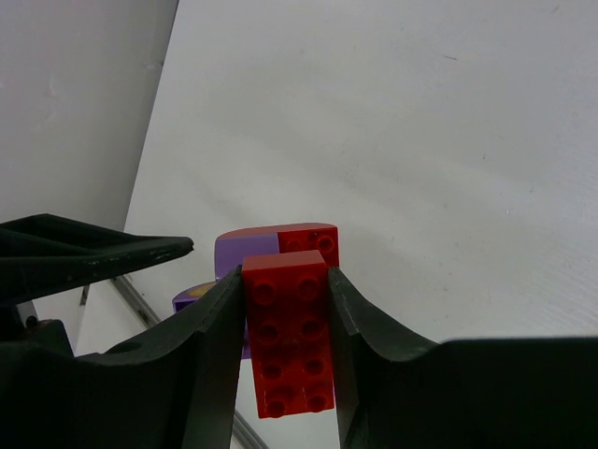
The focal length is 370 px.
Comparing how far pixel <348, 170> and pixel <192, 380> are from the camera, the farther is pixel <348, 170>.
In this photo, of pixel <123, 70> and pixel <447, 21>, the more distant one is pixel <123, 70>.
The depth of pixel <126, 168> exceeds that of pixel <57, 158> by 8.8 cm.
